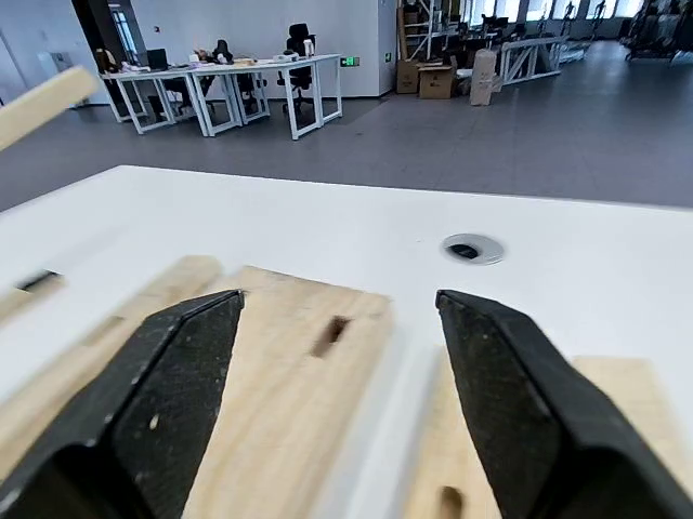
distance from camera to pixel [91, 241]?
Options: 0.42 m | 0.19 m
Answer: 0.42 m
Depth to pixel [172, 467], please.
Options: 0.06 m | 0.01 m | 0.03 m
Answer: 0.06 m
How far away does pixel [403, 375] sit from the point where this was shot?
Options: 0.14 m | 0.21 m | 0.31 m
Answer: 0.21 m
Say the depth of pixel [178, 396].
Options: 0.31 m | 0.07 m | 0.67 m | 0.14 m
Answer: 0.07 m
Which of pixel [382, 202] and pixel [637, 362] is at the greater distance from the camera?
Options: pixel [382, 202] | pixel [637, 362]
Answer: pixel [382, 202]
